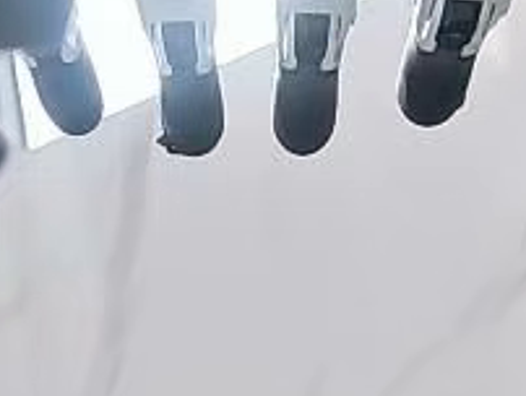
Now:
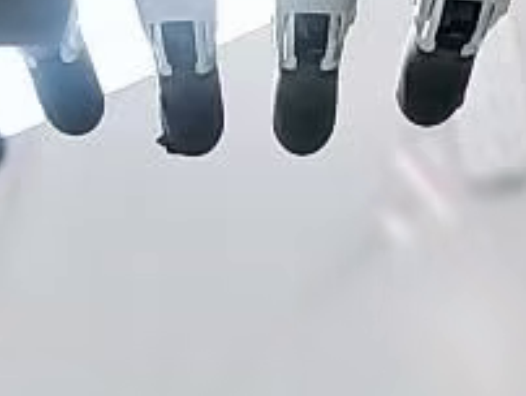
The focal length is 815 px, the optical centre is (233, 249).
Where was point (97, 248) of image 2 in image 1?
[218, 252]
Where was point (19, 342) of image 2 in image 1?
[148, 344]
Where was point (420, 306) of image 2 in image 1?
out of view
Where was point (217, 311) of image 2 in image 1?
[353, 328]
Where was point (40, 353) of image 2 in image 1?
[171, 357]
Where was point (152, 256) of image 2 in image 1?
[278, 265]
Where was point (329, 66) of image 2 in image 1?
on the gripper
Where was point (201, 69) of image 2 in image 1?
on the gripper
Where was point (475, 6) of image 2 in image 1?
on the gripper
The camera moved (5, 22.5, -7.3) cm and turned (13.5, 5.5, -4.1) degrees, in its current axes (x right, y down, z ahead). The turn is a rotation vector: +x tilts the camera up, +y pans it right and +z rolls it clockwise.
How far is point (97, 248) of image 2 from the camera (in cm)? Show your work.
In image 1: (218, 252)
Lens distortion: small
With the camera's turn undone = (218, 252) rotated by (-13.5, -5.5, 4.1) degrees = (130, 444)
Shift in y = 444 - 248 = 196 px
Pixels from centre = 444 - 249 = 195 px
Depth = (focal length * move down - pixels from centre * move ahead) / shift = (815 * 22.5 - 195 * (-7.3)) / 196 = (18337.5 - (-1423.5)) / 196 = 19761 / 196 = 100.8 cm
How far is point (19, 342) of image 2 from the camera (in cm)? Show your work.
In image 1: (148, 344)
Lens distortion: small
With the camera's turn undone = (148, 344) rotated by (-13.5, -5.5, 4.1) degrees = (46, 541)
Shift in y = 541 - 342 = 199 px
Pixels from centre = 541 - 249 = 292 px
Depth = (focal length * move down - pixels from centre * move ahead) / shift = (815 * 22.5 - 292 * (-7.3)) / 199 = (18337.5 - (-2131.6)) / 199 = 20469.1 / 199 = 102.9 cm
